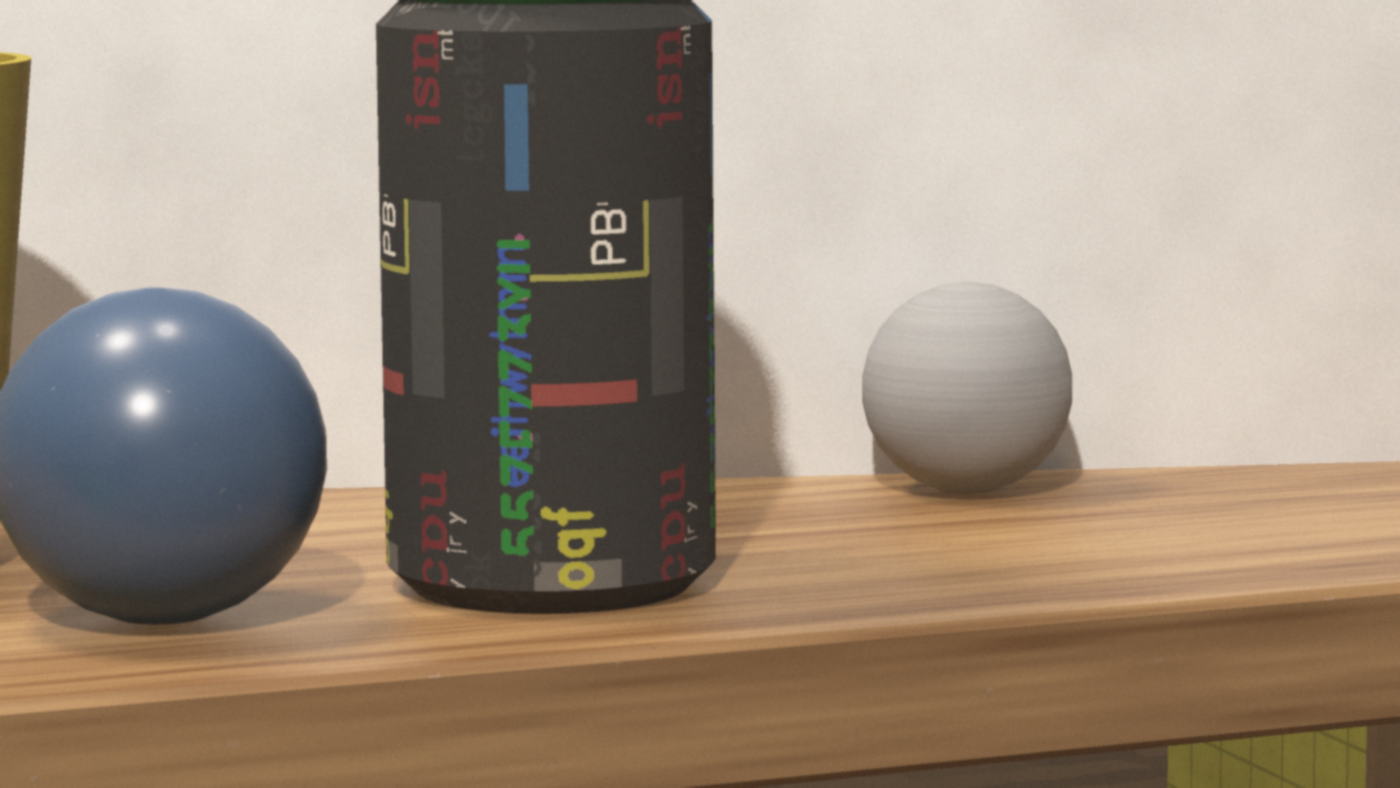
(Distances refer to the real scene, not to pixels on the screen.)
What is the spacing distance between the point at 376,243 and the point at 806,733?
21.1cm

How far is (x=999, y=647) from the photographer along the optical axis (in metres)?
0.77

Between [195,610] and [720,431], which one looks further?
[720,431]

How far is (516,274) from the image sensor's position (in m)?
0.76

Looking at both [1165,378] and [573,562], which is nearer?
[573,562]

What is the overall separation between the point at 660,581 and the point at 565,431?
1.49 inches

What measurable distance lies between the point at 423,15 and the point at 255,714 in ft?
0.47

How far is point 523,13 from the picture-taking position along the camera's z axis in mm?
754

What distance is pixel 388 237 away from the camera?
77.8 centimetres

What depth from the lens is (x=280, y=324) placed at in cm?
91.4

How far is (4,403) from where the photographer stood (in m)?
0.75

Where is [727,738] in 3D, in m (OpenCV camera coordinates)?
(0.005, 0.067, 0.751)

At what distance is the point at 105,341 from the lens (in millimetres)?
742

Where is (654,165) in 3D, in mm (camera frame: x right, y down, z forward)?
(-9, -45, 764)

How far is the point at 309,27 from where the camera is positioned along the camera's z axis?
35.61 inches

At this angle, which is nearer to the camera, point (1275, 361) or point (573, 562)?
point (573, 562)

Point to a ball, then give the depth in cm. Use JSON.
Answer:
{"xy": [967, 387], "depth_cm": 88.1}

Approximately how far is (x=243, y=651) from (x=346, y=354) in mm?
184
